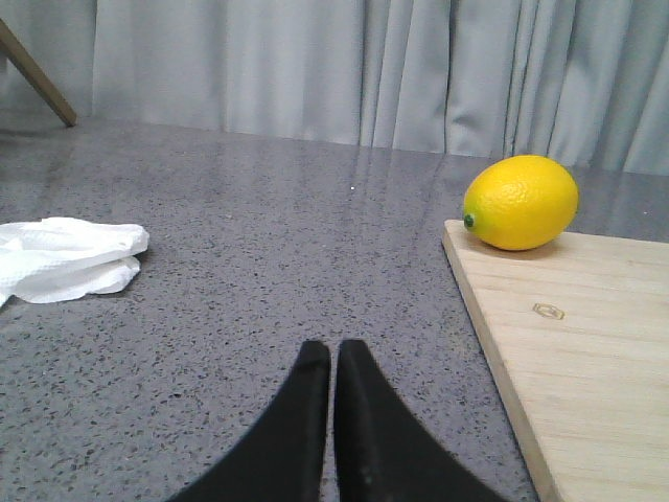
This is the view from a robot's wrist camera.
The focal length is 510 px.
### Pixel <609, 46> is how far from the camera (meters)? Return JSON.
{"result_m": 0.68}

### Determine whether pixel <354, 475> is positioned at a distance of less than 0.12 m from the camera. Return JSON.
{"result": true}

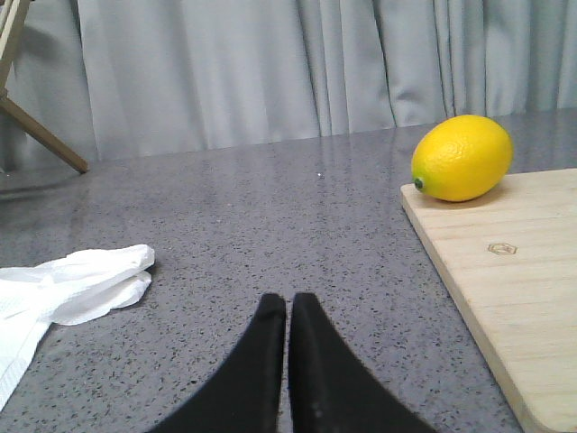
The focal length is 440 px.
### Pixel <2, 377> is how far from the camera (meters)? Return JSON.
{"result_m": 0.26}

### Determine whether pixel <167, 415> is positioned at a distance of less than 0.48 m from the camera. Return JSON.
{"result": true}

